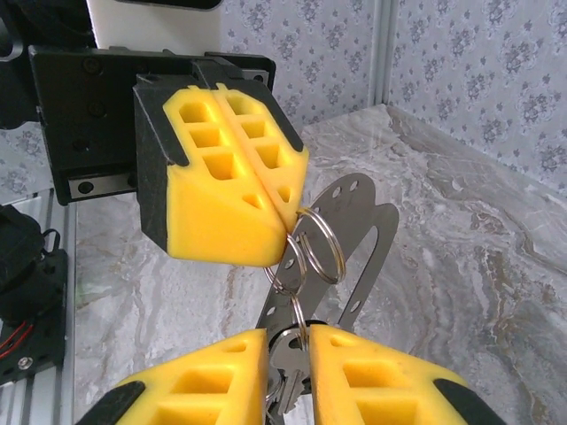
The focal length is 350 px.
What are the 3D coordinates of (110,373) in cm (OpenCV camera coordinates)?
(-19.3, 17.7, 37.9)

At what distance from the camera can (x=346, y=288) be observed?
43.8cm

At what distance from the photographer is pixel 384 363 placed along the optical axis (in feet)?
0.232

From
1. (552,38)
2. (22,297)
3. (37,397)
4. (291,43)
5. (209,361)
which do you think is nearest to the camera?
(209,361)

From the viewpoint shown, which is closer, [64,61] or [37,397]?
[64,61]

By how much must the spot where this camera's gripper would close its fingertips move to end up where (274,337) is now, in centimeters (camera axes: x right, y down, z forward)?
(-0.5, 0.8, 2.7)

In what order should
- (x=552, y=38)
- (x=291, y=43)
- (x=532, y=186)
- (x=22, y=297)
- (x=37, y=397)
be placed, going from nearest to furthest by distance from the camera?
(x=37, y=397)
(x=22, y=297)
(x=552, y=38)
(x=532, y=186)
(x=291, y=43)

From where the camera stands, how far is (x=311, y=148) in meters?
0.710

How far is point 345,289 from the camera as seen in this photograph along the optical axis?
438 millimetres

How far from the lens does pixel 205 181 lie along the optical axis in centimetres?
9.8

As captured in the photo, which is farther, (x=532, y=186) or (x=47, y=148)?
(x=532, y=186)

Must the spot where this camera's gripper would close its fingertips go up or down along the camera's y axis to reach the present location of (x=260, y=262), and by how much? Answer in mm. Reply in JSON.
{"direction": "up", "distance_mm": 20}

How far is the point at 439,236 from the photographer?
493 millimetres

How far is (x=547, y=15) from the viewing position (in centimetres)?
50.3

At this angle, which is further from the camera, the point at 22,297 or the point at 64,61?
the point at 22,297

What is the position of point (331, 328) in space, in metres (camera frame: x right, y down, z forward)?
(0.012, 0.029, 0.088)

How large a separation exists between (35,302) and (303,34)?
26.43 inches

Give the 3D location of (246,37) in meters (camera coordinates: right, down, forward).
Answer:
(-0.075, -0.347, 0.681)

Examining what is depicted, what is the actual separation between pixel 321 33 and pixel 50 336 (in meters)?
0.726

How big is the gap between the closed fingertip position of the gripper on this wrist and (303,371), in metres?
0.052

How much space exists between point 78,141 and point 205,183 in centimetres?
6.7

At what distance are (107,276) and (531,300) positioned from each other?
548mm

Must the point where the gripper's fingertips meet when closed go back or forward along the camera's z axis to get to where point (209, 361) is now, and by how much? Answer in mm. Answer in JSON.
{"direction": "back", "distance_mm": 21}

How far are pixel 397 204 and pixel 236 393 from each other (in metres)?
0.529

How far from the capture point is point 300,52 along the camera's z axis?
0.748m

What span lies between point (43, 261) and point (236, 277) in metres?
0.295

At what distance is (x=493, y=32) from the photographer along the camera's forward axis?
58.1cm
